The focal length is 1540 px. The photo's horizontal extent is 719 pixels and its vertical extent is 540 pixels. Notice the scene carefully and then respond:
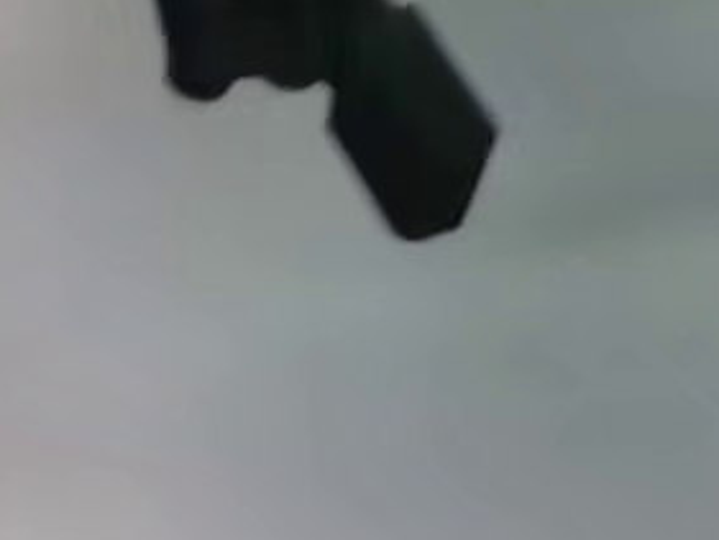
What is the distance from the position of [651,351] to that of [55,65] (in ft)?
0.73

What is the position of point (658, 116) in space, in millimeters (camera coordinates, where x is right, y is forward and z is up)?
(80, 410, 41)

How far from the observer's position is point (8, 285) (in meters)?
0.40

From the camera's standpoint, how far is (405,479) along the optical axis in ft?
1.06

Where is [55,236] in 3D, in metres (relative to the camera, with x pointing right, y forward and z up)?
(-0.078, 0.411, 0.009)

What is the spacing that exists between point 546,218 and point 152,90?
5.34 inches

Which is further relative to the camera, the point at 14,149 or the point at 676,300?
the point at 14,149

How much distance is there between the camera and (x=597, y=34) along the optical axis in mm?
445

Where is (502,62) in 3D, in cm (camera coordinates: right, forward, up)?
(4.1, 44.1, 6.0)

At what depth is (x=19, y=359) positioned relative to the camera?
0.38 metres

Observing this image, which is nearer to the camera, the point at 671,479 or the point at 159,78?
the point at 671,479

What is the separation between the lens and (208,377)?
35.9 cm

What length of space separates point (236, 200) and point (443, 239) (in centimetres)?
6.0

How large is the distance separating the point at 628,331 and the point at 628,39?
0.405ft

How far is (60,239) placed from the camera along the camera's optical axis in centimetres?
40.9

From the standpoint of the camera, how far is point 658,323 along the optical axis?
34.8 cm

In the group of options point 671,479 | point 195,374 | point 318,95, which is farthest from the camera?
point 318,95

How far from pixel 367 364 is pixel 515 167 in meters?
0.08

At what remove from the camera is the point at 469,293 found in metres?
0.37

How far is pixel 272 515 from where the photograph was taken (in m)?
0.32

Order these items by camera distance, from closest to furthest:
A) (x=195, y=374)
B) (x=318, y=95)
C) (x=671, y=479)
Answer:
(x=671, y=479)
(x=195, y=374)
(x=318, y=95)

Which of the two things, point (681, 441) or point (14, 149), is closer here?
point (681, 441)

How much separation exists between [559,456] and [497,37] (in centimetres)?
16.9
